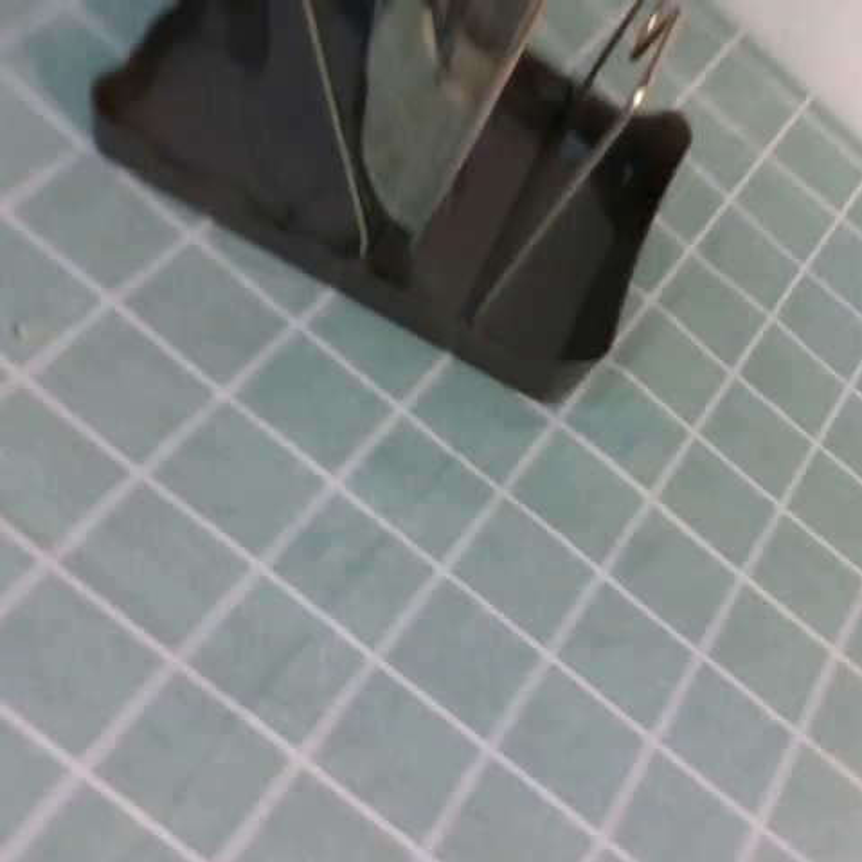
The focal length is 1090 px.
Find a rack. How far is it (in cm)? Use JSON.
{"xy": [540, 270], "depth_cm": 45.0}
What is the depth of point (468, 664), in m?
0.375
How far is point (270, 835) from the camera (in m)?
0.329
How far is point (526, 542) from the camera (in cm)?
40.2
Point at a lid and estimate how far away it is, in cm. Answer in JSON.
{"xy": [423, 89], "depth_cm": 29.6}
